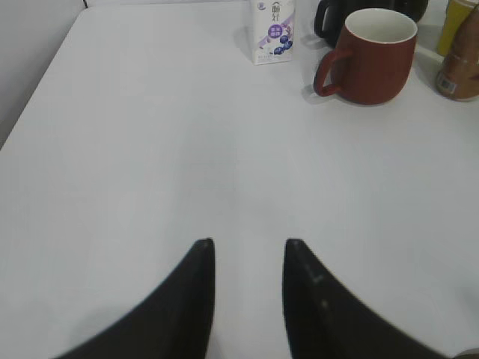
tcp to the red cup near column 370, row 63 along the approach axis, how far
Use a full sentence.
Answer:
The forward distance from the fingertips along the gripper's pointing direction to the red cup near column 370, row 63 is 31.6 cm.
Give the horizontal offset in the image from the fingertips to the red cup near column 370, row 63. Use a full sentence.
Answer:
Relative to the jaws, the side-to-side position of the red cup near column 370, row 63 is 13.7 cm to the right.
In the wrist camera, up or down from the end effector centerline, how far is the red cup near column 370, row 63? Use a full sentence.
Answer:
The end-effector-frame vertical offset from the gripper line to the red cup near column 370, row 63 comes out to 3.3 cm up.
